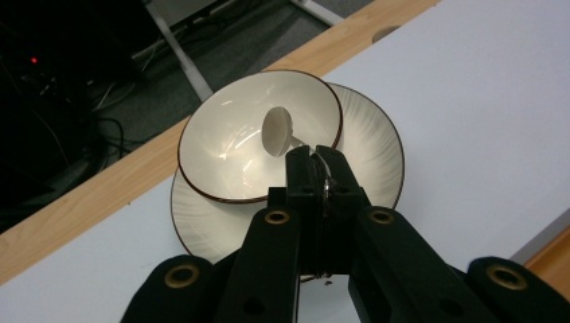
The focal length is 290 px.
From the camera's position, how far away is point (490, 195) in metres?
0.197

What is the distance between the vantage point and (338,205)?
0.081 meters

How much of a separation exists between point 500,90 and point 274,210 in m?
0.259

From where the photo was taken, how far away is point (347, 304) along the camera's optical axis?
18.3 cm

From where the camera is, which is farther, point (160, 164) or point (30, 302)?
point (160, 164)

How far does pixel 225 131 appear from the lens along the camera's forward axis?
0.229 meters

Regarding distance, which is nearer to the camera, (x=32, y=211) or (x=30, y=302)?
(x=30, y=302)

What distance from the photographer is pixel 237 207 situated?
166 mm

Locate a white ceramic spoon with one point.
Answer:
(277,132)

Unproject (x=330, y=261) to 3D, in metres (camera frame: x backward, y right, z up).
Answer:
(-0.085, 0.014, -0.029)

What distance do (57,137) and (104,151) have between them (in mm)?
240

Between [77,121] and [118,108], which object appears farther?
[118,108]

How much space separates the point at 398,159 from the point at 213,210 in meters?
0.144

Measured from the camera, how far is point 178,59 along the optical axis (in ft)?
5.557

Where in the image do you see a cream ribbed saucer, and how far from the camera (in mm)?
[366, 144], 231 mm

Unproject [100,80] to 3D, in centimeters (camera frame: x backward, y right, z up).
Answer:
(-166.9, -106.0, 46.8)

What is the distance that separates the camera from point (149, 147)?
0.356m

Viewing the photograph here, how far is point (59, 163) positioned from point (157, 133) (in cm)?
39.4

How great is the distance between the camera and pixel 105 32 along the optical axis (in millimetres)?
1265
